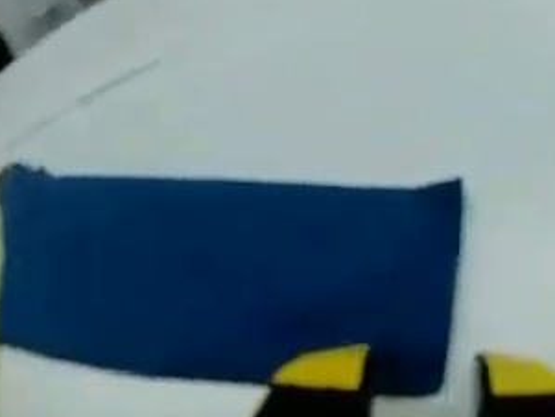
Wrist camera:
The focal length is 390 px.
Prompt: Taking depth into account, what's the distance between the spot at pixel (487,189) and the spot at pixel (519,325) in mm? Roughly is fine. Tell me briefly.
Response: Around 65 mm.

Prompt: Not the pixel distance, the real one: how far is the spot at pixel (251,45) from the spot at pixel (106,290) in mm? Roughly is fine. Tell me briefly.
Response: 230 mm or so.

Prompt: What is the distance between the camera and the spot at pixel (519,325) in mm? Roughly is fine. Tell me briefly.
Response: About 115 mm.

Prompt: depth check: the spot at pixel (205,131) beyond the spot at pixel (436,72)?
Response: yes

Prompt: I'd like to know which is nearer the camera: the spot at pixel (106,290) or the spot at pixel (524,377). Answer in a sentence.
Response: The spot at pixel (524,377) is in front.

